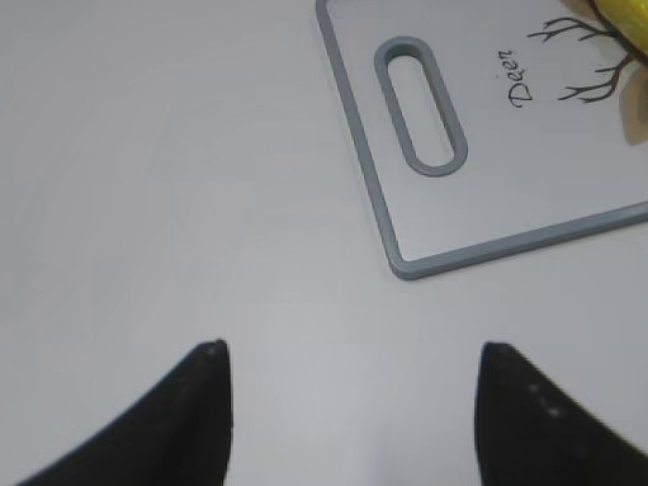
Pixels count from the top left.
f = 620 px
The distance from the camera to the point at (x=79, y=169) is 41.6 centimetres.
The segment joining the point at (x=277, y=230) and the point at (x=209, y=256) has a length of 4.4 centimetres.
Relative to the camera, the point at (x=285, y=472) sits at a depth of 32.9 centimetres.
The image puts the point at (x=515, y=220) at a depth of 36.1 centimetres.
